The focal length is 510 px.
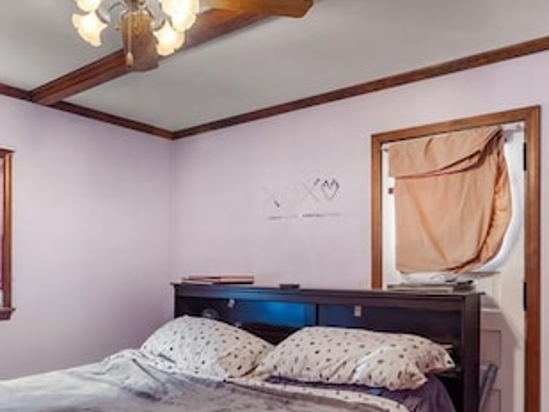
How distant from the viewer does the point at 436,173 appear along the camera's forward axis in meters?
3.08

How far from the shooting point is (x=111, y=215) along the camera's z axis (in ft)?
12.7

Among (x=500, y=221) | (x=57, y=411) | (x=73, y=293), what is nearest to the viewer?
(x=57, y=411)

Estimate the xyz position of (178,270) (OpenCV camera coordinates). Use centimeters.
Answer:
(-84, 57, 431)

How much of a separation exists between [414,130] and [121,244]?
227 centimetres

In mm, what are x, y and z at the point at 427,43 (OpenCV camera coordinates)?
(773, -822, 2847)

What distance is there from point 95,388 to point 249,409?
82cm

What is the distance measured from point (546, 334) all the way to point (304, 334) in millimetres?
1227

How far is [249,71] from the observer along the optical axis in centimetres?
317

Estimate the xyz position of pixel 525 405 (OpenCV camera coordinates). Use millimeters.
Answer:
(1298, 1055, 2702)

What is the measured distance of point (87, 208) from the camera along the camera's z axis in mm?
3698

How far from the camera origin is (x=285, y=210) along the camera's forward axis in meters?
3.73

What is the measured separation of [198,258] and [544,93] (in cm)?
262

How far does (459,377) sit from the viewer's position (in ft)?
8.29

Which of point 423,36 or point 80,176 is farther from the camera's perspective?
point 80,176

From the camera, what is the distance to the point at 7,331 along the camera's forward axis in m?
3.10

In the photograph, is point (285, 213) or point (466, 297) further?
point (285, 213)

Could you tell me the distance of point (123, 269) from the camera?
3909 mm

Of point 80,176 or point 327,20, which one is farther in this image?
point 80,176

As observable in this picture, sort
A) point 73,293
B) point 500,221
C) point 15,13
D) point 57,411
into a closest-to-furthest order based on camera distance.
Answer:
point 57,411 < point 15,13 < point 500,221 < point 73,293

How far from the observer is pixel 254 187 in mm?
3910

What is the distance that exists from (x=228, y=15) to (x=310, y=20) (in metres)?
0.44

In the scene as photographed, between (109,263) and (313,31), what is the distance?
2254 millimetres
